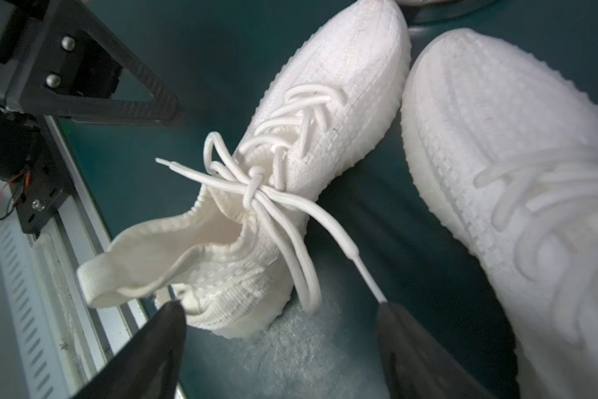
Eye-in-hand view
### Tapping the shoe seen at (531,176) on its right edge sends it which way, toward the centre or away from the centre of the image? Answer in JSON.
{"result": "toward the centre"}

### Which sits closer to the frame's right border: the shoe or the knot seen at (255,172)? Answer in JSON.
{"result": "the shoe"}

